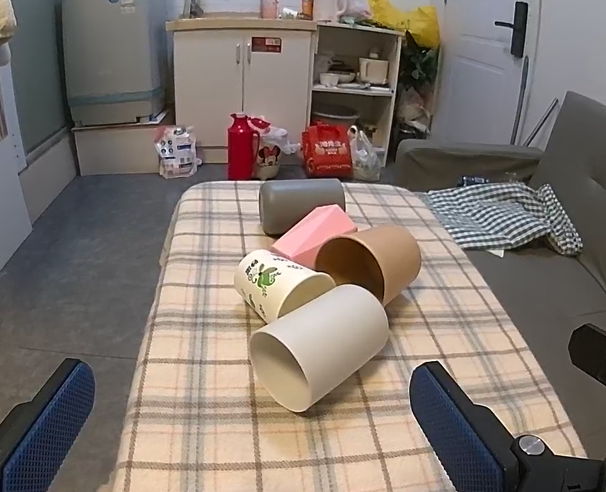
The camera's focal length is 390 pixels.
> Can you tell if point 558,112 is closer to the camera than point 191,300?
A. No
B. Yes
A.
> Report the depth value at point 257,213.
A. 33.1 centimeters
B. 55.3 centimeters
B.
> Let me know the depth of point 348,37.
A. 199.4 centimeters
B. 92.8 centimeters
A.
> So how far away from us is point 345,137 in this picture?
A. 81.4 centimeters
B. 197.0 centimeters
C. 126.6 centimeters
D. 306.5 centimeters
B.
